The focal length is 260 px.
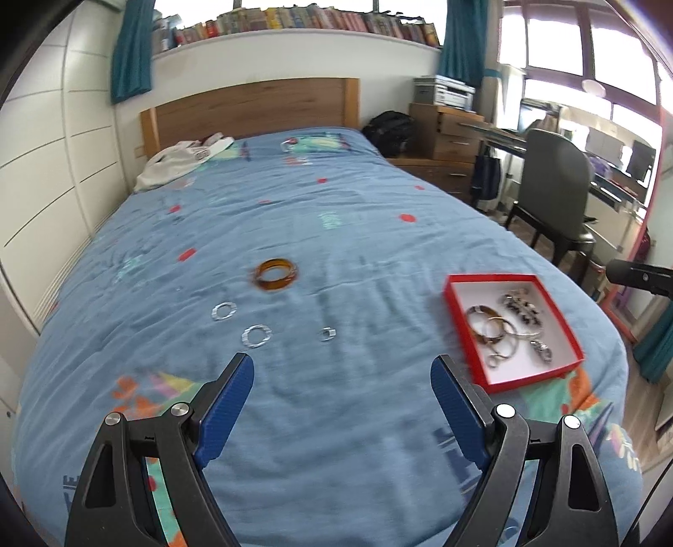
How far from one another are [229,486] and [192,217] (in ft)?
2.309

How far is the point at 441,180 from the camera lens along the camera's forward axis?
69.31 inches

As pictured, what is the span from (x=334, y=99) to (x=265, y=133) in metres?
0.540

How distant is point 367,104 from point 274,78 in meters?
0.713

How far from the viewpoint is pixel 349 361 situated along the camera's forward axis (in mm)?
326

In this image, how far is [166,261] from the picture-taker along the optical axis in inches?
19.34

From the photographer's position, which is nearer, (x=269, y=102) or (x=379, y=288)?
(x=379, y=288)

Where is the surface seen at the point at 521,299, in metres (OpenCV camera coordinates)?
(0.333, 0.025, 0.396)

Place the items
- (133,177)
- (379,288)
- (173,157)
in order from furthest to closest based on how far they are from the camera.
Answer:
(133,177) → (173,157) → (379,288)

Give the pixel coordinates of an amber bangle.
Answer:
(276, 274)

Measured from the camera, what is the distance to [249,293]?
417 millimetres

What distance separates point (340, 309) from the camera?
392 mm

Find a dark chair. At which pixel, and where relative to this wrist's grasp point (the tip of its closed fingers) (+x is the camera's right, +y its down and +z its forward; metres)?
(555, 189), offset (0.963, -0.471, 0.678)

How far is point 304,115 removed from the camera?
1.497 meters

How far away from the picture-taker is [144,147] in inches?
48.10

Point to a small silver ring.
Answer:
(327, 334)

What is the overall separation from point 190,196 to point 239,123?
0.949 metres

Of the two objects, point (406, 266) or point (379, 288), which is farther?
point (406, 266)

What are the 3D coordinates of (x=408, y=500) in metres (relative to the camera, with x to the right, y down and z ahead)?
(0.069, 0.220, 0.192)

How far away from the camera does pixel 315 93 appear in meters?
1.419

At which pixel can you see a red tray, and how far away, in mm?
(462, 332), 344 mm
